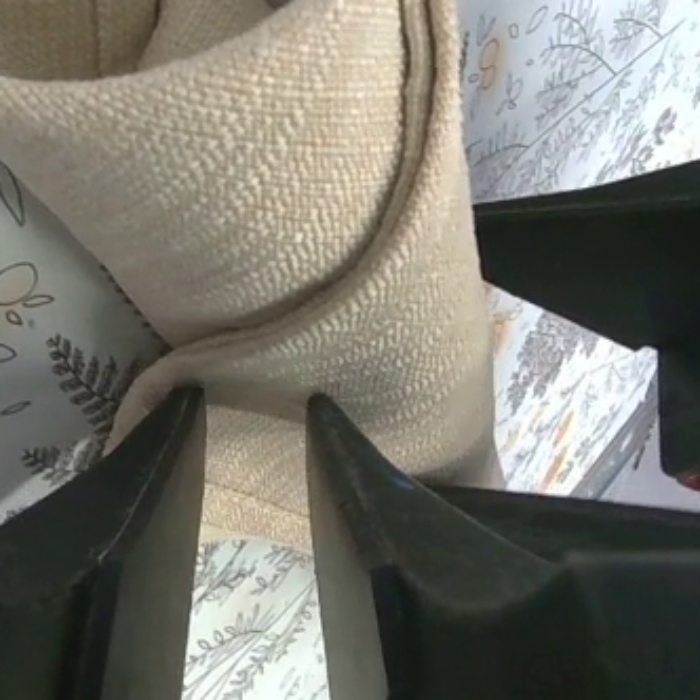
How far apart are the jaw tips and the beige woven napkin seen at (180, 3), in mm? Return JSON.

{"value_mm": 71}

